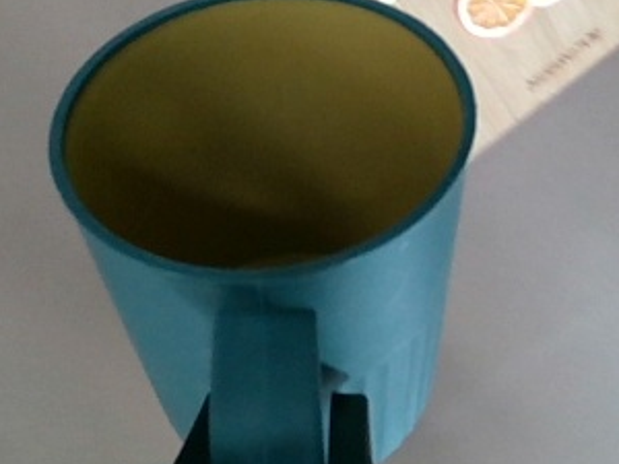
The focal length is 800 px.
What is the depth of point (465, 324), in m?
0.782
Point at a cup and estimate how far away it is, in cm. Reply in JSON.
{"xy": [258, 149], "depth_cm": 21.2}
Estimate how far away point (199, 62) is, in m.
0.192
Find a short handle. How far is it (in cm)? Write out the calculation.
Pixel: (269, 442)
Opposite edges: (210, 451), (325, 446)
Apparent size = sqrt((325 - 210)**2 + (451 - 446)**2) = 115 px
Actual size ~ 1.9 cm
Distance from the camera = focal length * actual size / apparent size = 800 * 1.9 / 115 = 13.2 cm
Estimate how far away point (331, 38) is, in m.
0.190
